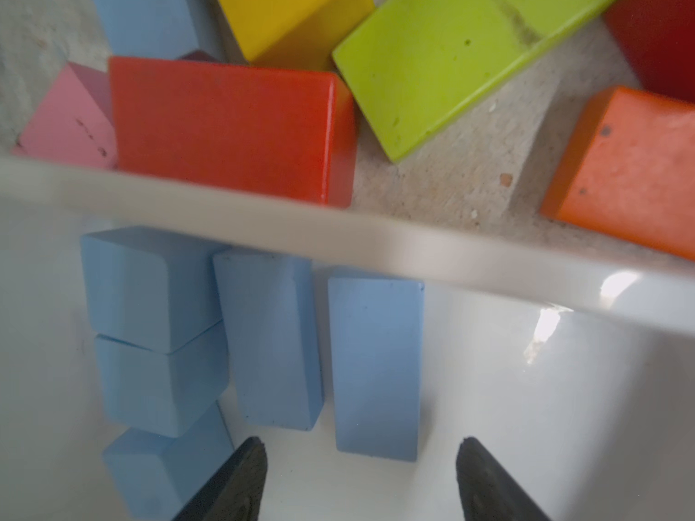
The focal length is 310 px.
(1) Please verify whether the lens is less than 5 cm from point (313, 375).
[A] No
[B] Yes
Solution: A
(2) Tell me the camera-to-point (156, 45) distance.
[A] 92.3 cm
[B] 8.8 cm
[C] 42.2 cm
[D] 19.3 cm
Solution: B
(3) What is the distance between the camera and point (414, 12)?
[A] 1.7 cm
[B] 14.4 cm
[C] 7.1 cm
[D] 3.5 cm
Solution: C
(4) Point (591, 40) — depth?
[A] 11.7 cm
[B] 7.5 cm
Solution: B
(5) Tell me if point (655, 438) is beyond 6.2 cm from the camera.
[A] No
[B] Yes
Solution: B
